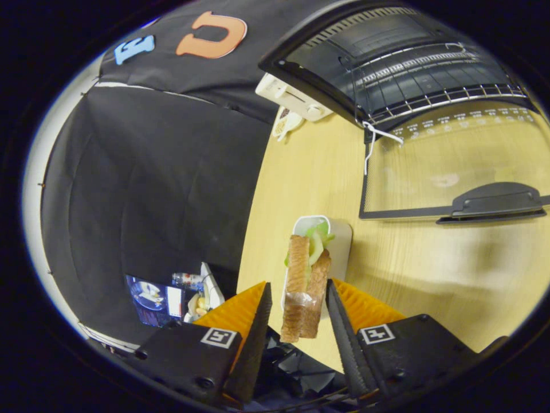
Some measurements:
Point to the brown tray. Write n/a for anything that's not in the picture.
n/a
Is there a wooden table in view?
Yes
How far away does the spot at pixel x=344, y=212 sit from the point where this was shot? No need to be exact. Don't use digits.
Twenty-two centimetres
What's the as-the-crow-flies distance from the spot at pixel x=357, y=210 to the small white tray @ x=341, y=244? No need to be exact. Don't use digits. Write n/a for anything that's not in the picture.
Five centimetres
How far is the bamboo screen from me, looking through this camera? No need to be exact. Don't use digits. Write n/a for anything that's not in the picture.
n/a
